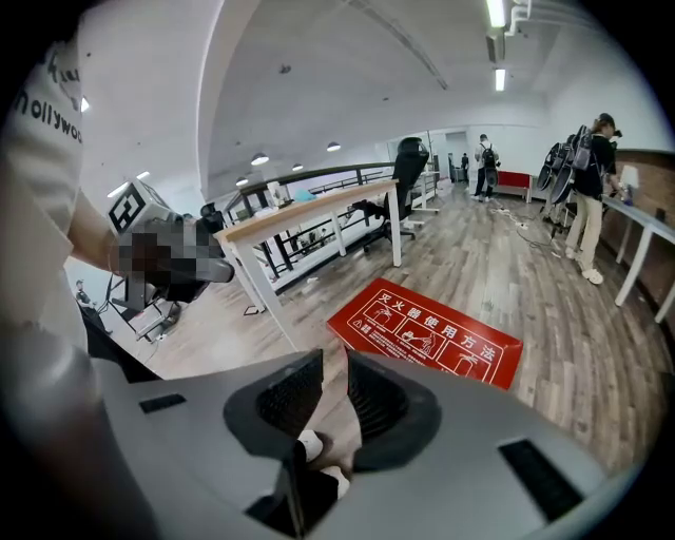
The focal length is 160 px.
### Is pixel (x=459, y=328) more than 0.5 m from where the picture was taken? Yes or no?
No.

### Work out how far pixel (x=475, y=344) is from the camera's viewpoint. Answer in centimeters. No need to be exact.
Its depth is about 21 cm.

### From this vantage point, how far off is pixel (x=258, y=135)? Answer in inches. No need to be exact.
I'd estimate 140 in.

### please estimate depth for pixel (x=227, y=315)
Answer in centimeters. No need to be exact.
Close to 139 cm.

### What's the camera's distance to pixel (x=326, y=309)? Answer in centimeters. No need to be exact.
Roughly 119 cm.

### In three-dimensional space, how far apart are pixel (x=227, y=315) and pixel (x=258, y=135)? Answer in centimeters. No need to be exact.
Straight line: 513 cm.

